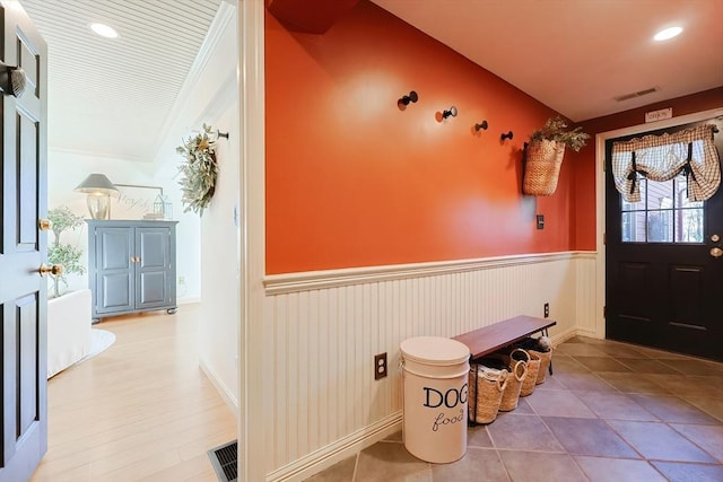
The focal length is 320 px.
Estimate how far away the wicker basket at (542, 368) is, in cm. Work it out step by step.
Opposite edges: (532, 350), (539, 385)
Actual span: about 26.0 cm
Apparent span = sqrt((539 - 532)^2 + (385 - 350)^2) = 36 px
Distance = focal length * actual span / apparent span = 320 * 26.0 / 36 = 231.1 cm
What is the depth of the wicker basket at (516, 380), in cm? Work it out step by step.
Opposite edges: (520, 348), (509, 411)
Actual span: about 40.1 cm
Apparent span = sqrt((520 - 509)^2 + (411 - 348)^2) = 64 px
Distance = focal length * actual span / apparent span = 320 * 40.1 / 64 = 200.5 cm
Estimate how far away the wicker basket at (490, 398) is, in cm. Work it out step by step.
Opposite edges: (490, 367), (480, 424)
Actual span: about 33.5 cm
Apparent span = sqrt((490 - 480)^2 + (424 - 367)^2) = 58 px
Distance = focal length * actual span / apparent span = 320 * 33.5 / 58 = 184.8 cm
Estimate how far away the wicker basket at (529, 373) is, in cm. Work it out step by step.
Opposite edges: (517, 347), (529, 395)
Actual span: about 33.3 cm
Apparent span = sqrt((529 - 517)^2 + (395 - 347)^2) = 49 px
Distance = focal length * actual span / apparent span = 320 * 33.3 / 49 = 217.5 cm
